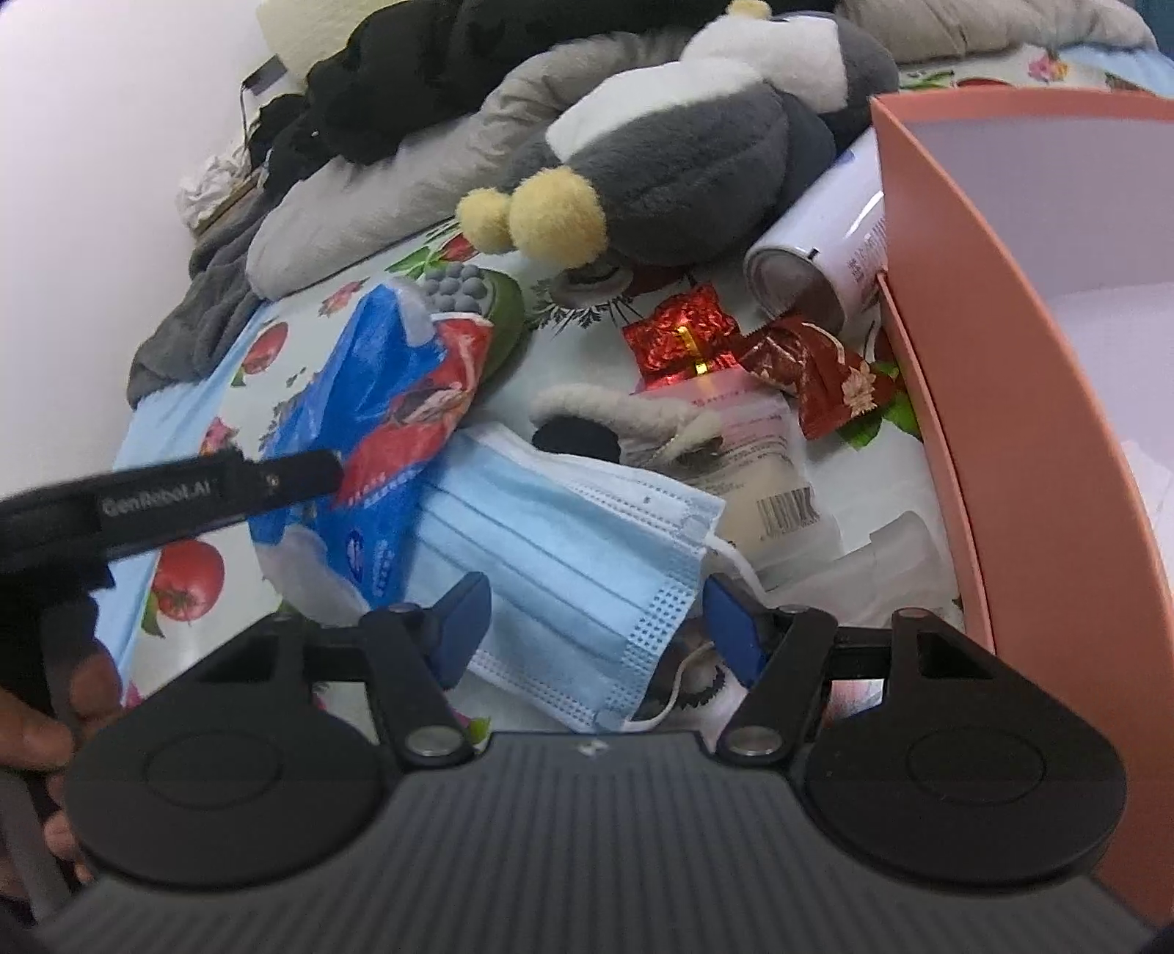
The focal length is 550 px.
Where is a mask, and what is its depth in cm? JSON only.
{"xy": [588, 555], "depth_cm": 17.1}
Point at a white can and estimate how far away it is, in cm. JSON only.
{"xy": [817, 263], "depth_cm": 21.0}
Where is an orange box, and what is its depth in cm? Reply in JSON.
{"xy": [1029, 207], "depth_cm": 16.3}
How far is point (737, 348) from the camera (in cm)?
24.7
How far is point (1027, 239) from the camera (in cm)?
17.6
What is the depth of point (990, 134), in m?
0.142
